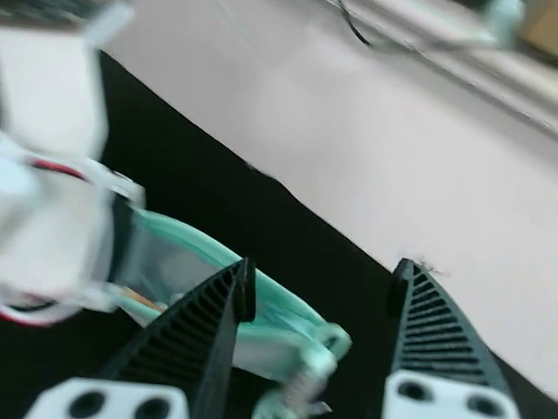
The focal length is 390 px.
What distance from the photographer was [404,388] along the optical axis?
7.8 cm

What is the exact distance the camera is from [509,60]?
0.250 meters

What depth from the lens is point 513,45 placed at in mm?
259

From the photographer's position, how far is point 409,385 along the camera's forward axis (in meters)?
0.078
